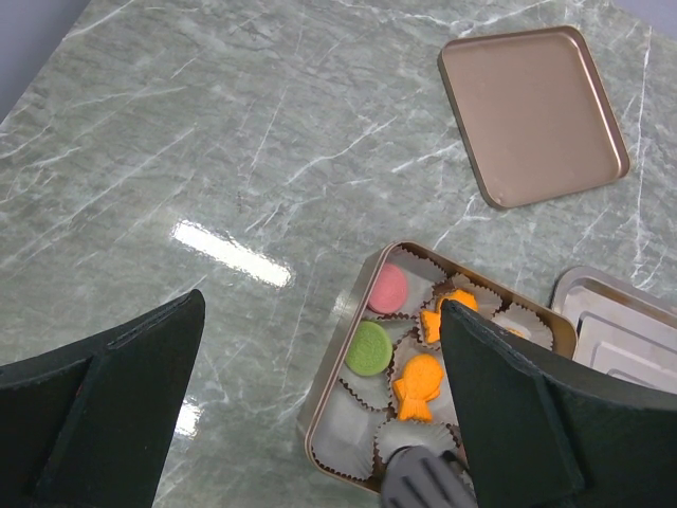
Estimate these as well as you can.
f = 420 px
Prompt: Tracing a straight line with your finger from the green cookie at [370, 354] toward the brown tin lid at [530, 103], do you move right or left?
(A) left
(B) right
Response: (B)

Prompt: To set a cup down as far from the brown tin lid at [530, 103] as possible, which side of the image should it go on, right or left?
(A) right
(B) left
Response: (B)

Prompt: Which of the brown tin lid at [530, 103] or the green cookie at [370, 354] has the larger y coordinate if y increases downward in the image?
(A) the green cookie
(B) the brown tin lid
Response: (A)

